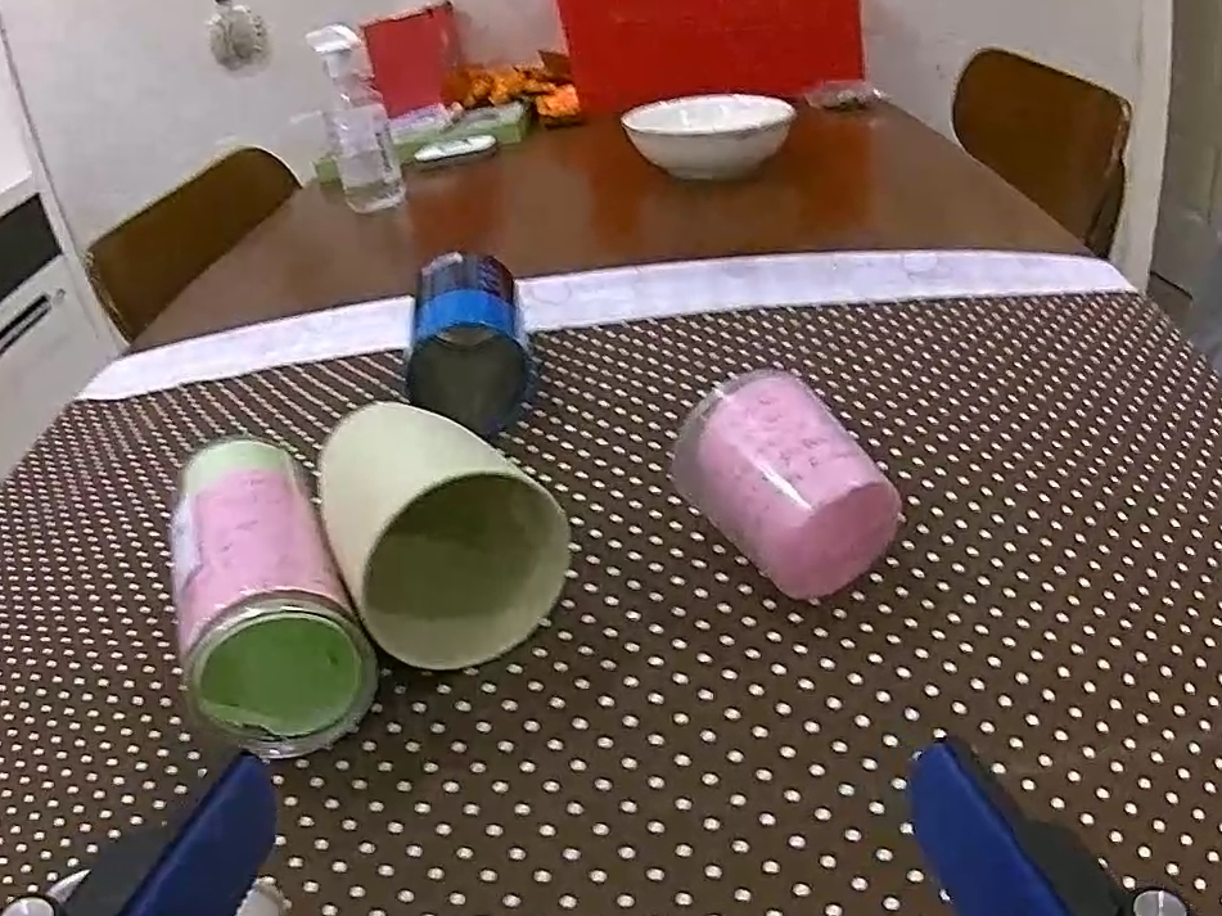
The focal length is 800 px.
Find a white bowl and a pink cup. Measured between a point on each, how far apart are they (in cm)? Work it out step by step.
White bowl: at (720, 135), depth ≈ 65.4 cm
Pink cup: at (763, 460), depth ≈ 27.6 cm
Gap across the image ≈ 33.7 cm
Depth gap = 65.4 - 27.6 = 37.8 cm
Total distance = sqrt(gap across the image^2 + depth gap^2) = sqrt(33.7^2 + 37.8^2) = 50.6 cm
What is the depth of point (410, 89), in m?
1.037
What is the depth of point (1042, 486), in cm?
31.5
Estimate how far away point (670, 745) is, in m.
0.257
